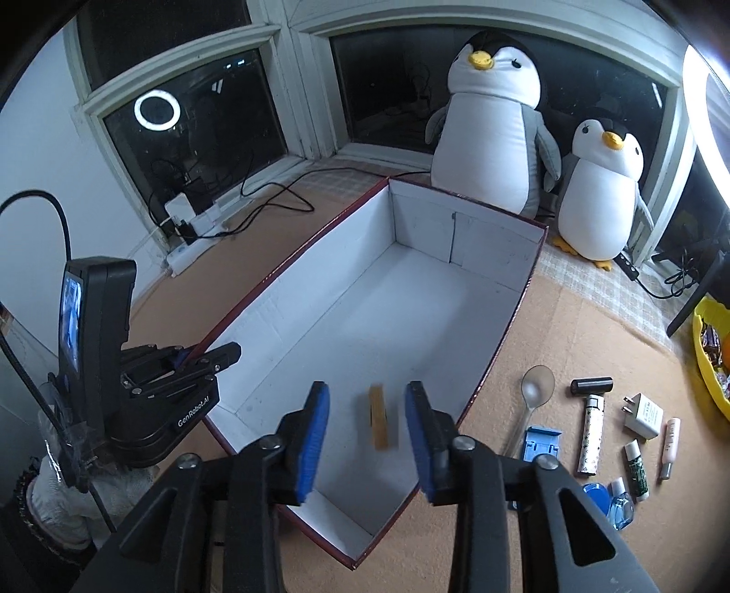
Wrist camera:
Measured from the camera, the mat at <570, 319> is 0.274 m away.
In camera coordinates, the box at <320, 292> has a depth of 0.300 m.
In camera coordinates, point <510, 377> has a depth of 0.251 m.
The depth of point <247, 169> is 0.551 m.
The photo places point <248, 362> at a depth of 0.251 m.
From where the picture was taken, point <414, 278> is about 0.339 m away.
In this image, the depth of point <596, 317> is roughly 0.268 m.
